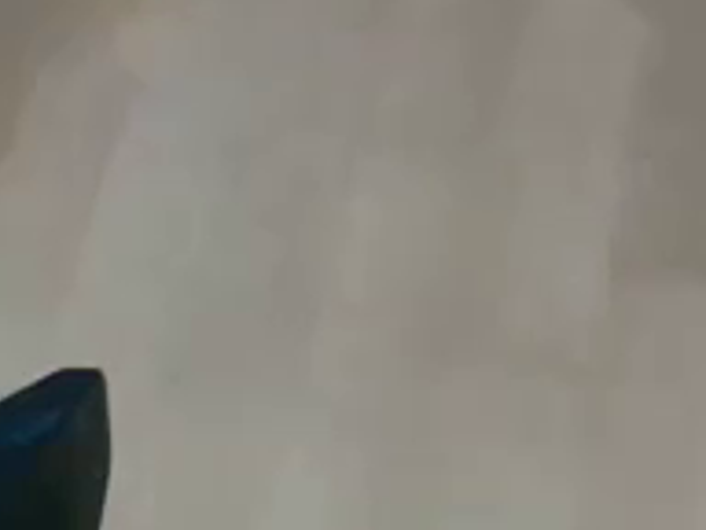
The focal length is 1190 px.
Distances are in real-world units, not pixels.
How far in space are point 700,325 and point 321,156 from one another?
149 millimetres

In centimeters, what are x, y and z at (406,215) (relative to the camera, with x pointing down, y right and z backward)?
(-1.8, 1.9, -42.2)

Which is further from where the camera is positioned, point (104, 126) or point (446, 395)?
point (104, 126)

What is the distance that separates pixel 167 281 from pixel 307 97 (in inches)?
3.67

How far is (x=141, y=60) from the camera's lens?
48.3 cm

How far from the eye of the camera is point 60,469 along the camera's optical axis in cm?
9.5

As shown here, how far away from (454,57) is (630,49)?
0.218 feet

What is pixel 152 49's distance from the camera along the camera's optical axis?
48.6cm

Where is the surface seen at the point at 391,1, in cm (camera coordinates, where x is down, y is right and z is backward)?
(-10.7, 1.5, -48.0)

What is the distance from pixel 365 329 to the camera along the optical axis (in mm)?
399

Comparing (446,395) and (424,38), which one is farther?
(424,38)

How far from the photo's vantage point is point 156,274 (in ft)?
1.391

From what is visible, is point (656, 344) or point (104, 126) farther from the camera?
point (104, 126)

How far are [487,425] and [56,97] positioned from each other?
22.6cm

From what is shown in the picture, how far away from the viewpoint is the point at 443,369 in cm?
38.7

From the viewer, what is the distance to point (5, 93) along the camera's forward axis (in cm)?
48.4

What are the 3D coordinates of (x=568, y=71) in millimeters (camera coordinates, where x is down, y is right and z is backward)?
(-73, 81, -447)

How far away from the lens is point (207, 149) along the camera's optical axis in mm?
452

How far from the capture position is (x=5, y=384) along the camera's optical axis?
0.408m

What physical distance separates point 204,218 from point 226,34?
0.092 m

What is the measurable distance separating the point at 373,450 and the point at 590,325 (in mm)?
81
